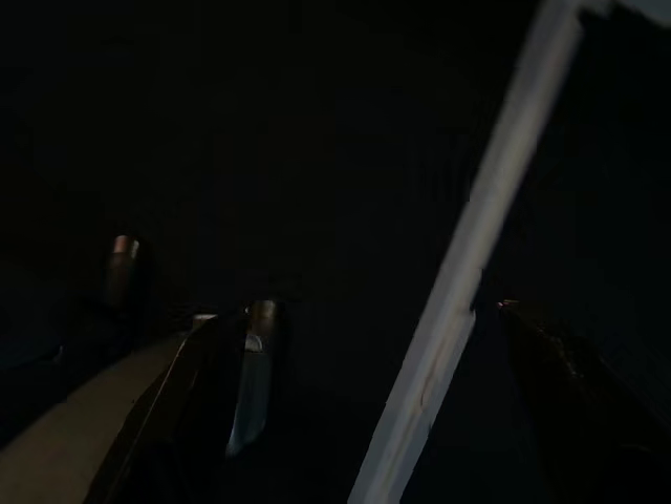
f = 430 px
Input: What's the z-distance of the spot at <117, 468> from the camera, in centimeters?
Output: Roughly 6.1 cm.
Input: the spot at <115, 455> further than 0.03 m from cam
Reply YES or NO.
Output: YES.
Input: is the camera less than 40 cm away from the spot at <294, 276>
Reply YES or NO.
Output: NO.
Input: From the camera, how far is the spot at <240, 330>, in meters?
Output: Roughly 0.105 m.
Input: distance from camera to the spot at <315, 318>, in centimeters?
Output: Roughly 66.4 cm.
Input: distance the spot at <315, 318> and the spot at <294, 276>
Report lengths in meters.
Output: Roughly 0.073 m.
